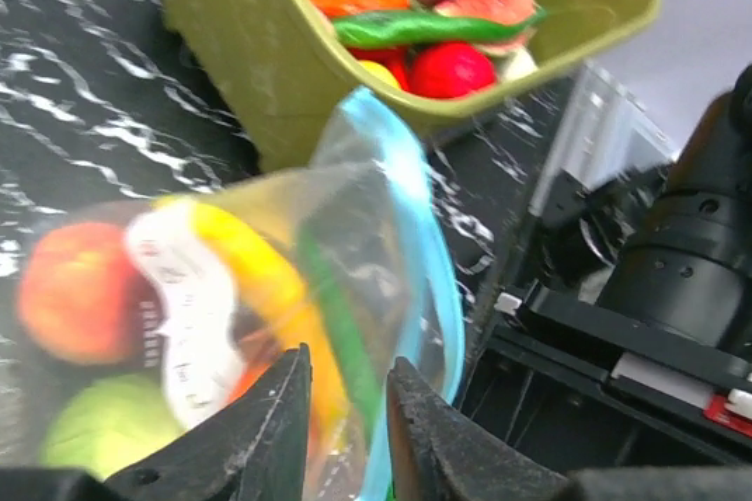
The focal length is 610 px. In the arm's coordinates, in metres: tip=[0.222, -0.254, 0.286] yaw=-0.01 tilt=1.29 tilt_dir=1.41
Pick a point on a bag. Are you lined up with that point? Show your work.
Bag: at (232, 299)
Where the gripper would land if lowered vertically: (140, 465)
Offset right in the picture ≈ 0.004 m
Offset up in the picture ≈ 0.058 m
Picture right, in the arm's axes = (cos(yaw), sin(yaw)) = (cos(-0.01), sin(-0.01)) = (1.000, -0.010)
Picture up, in the arm's axes = (-sin(yaw), cos(yaw)) = (0.010, 1.000)
Move = offset right × picture right + offset up × picture up = 0.004 × (1.000, -0.010) + 0.058 × (0.010, 1.000) = (0.005, 0.058) m
New position = tip + move = (0.222, -0.254) + (0.005, 0.058) = (0.227, -0.196) m
Distance to move = √(0.005² + 0.058²) = 0.058 m
Lined up (within 0.02 m)? 0.058 ≥ 0.02, so no
